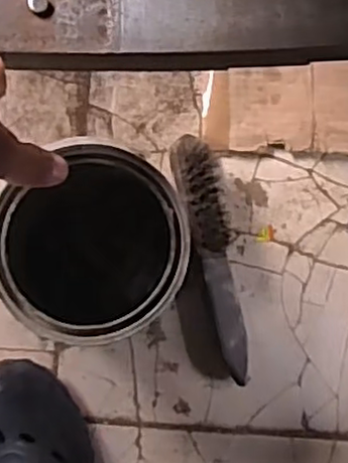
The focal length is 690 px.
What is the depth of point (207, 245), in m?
0.638
